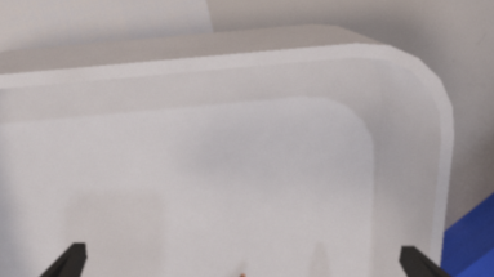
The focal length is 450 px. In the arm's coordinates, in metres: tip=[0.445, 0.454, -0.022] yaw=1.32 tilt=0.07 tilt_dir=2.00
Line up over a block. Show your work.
Block: pixel (493, 245)
Going straight down, the gripper lands at: (224, 159)
Error right in the picture: about 0.126 m
Error up in the picture: about -0.036 m
Picture right, in the arm's axes = (cos(yaw), sin(yaw)) = (cos(1.32), sin(1.32)) = (0.248, 0.969)
Picture up, in the arm's axes = (-sin(yaw), cos(yaw)) = (-0.969, 0.248)
Move = error right * picture right + error up * picture up = 0.126 * (0.248, 0.969) + (-0.036) * (-0.969, 0.248) = (0.066, 0.113) m
Target = tip + move = (0.445, 0.454) + (0.066, 0.113) = (0.511, 0.567) m
Distance to move = sqrt(0.066^2 + 0.113^2) = 0.131 m
Lined up already (within 0.02 m)? 0.131 >= 0.02, so no
